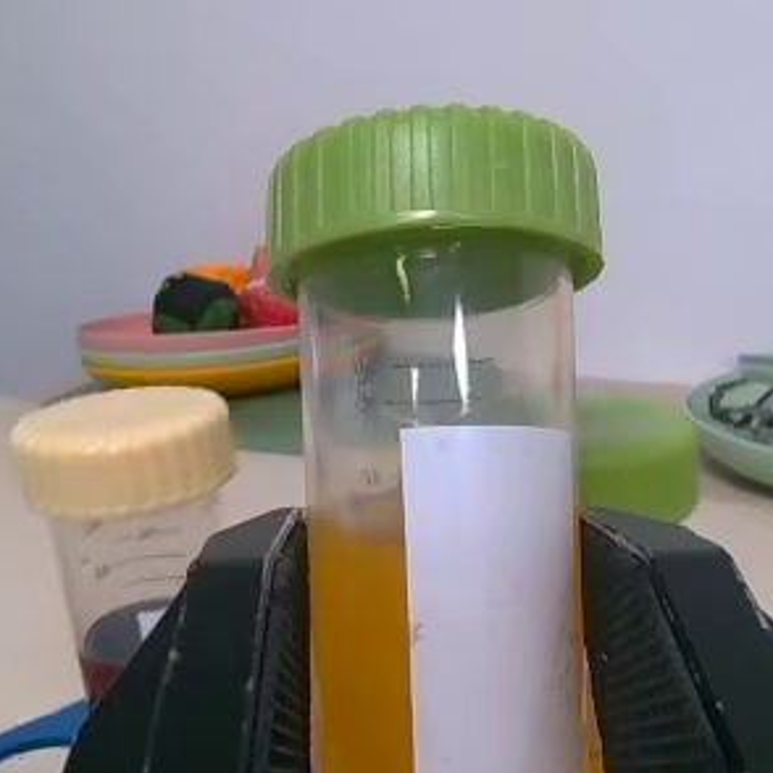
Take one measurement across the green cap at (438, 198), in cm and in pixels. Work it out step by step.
Real size ≈ 3.1 cm
Edge pixels: (268, 203), (596, 194)
Size in pixels = sqrt((596 - 268)^2 + (203 - 194)^2) = 328 px
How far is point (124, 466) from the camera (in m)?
0.151
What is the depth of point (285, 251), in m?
0.097
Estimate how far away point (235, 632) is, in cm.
7.9
